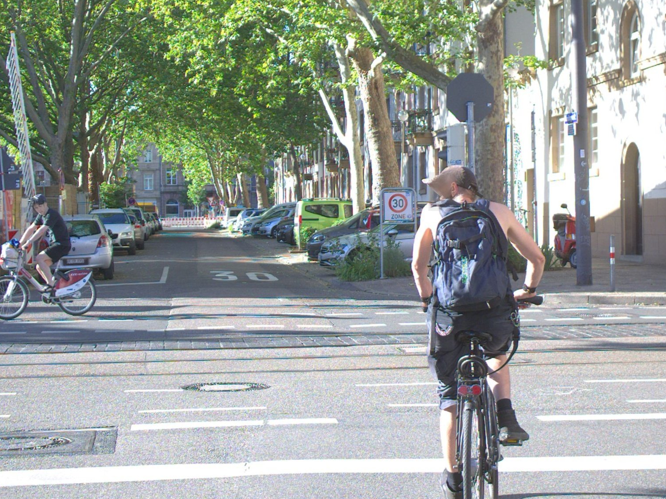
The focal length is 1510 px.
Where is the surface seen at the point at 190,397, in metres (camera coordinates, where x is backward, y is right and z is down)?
(-12.81, -1.21, 1.24)

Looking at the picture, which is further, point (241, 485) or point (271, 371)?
point (271, 371)

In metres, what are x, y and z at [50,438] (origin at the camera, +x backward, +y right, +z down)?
(-10.72, -2.00, 1.33)

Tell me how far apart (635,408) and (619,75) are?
86.4ft

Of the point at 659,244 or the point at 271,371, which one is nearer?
the point at 271,371

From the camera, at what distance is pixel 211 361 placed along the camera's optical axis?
16186 mm

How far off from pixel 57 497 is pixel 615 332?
38.9 ft

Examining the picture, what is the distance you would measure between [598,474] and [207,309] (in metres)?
15.7

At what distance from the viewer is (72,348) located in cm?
1820

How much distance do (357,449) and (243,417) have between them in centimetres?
175

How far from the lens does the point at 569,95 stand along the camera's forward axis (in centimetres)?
4271

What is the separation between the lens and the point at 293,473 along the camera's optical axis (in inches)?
354

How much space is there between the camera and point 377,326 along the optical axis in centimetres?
2116

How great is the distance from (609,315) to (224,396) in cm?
1117

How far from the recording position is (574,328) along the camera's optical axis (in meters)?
20.1

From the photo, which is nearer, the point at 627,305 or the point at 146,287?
the point at 627,305

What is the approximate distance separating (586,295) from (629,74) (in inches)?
489

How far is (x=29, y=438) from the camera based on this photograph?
35.3 ft

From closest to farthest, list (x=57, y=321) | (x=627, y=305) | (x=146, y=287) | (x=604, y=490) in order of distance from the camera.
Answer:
(x=604, y=490) < (x=57, y=321) < (x=627, y=305) < (x=146, y=287)

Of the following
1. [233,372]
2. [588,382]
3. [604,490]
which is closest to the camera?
[604,490]

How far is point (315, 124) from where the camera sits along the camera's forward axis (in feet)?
243

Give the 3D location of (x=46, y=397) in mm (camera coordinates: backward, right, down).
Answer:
(-12858, -2433, 1247)

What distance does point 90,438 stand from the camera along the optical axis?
417 inches
